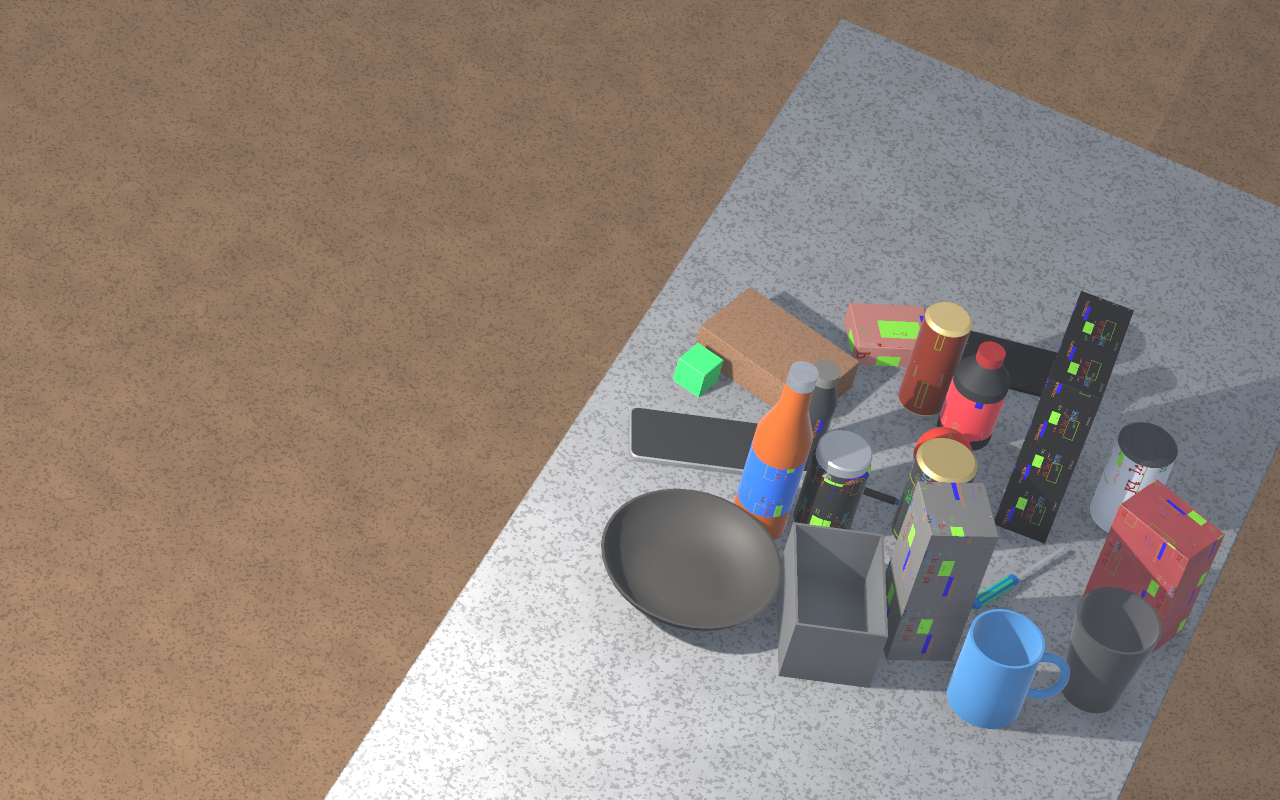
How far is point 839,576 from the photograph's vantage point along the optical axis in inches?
159.45

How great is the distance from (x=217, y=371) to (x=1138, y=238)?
1.368 meters

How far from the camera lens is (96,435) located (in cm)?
511.7

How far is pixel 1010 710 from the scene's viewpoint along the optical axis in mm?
3946

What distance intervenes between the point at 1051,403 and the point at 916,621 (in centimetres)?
27.4

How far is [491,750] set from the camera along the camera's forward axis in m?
3.817

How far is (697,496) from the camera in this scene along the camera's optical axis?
4.056 meters

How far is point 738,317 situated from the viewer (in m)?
4.247

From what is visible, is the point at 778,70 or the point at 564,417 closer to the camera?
the point at 564,417

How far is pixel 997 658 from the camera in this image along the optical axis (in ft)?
13.099

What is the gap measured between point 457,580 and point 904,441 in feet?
3.307

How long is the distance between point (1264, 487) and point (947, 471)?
1.542 meters

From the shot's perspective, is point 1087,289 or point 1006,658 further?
point 1087,289

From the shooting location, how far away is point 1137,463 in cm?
409.9

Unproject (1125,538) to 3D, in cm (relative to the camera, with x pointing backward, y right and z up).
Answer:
(-401.2, 50.5, -14.4)

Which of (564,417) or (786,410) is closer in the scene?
(786,410)

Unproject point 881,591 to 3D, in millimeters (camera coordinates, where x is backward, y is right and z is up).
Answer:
(-3961, 248, -197)

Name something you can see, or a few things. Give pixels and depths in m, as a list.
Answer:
- cup (1108, 646): 4.019 m
- box (1158, 554): 3.986 m
